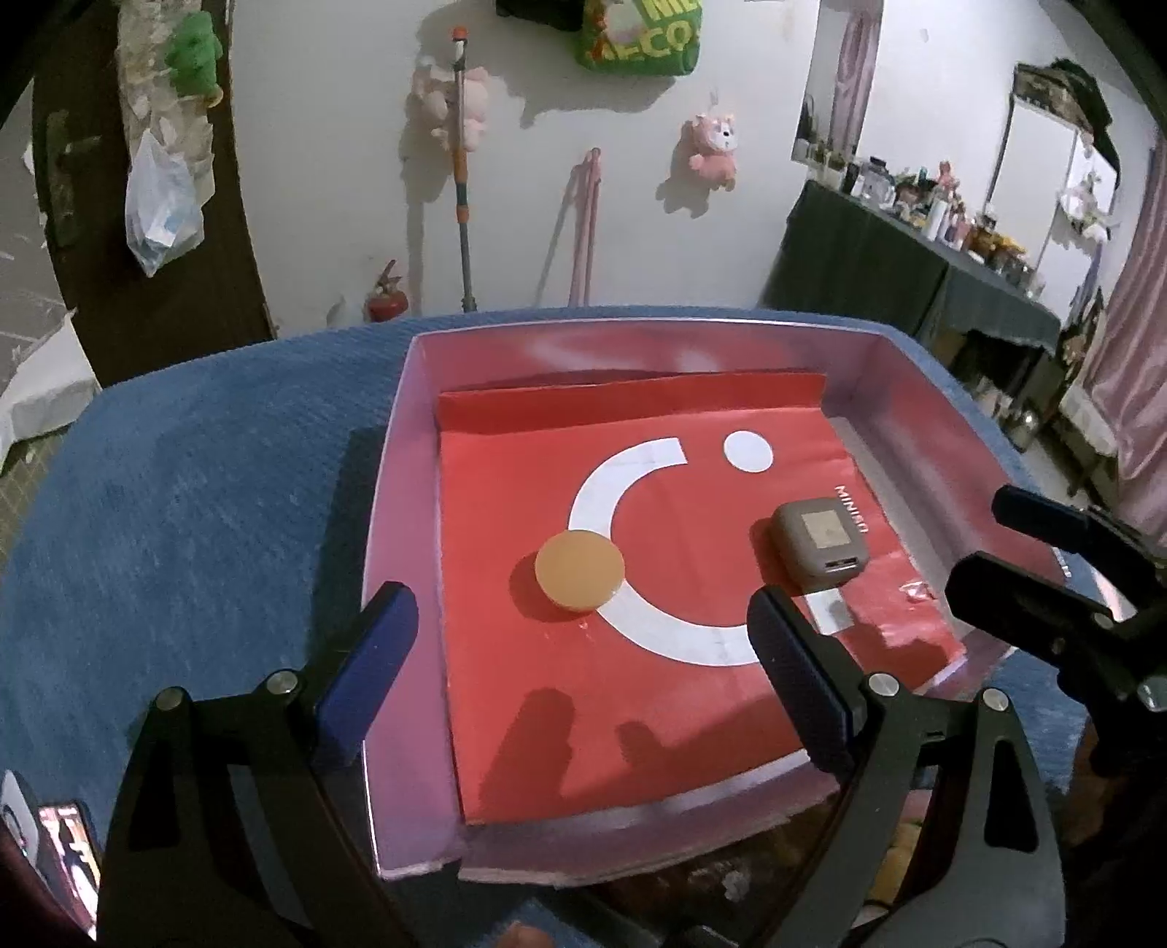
Query: How far does the orange disc at (577,564) lie from the point of view of this shot? Answer in centimetres. Round it. Answer in JSON.
Result: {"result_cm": 19}
Query: Can you estimate how wide the orange disc at (577,564) actually is? Answer in centimetres. Round it. Answer in JSON.
Result: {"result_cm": 4}
